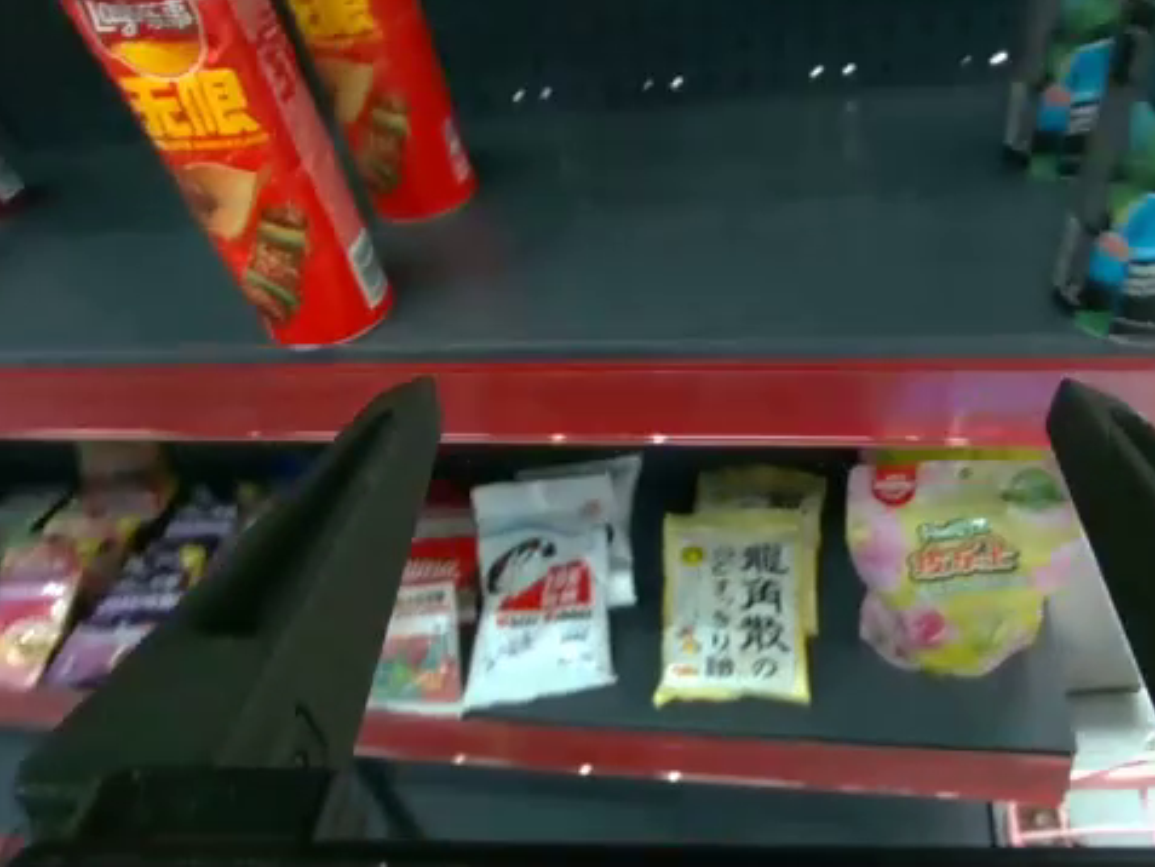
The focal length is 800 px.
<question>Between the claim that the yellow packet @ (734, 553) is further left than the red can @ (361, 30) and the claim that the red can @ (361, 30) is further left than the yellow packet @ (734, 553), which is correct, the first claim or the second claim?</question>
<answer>The second claim</answer>
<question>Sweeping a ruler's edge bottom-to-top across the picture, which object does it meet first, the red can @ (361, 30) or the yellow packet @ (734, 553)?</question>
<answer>The yellow packet</answer>
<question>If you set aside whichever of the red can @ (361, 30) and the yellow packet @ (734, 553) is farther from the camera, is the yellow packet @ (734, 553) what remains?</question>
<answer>No</answer>
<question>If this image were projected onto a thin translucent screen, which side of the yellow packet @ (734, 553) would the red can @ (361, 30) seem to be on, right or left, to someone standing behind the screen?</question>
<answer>Right</answer>
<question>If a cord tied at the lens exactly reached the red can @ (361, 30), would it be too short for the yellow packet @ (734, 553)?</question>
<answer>Yes</answer>
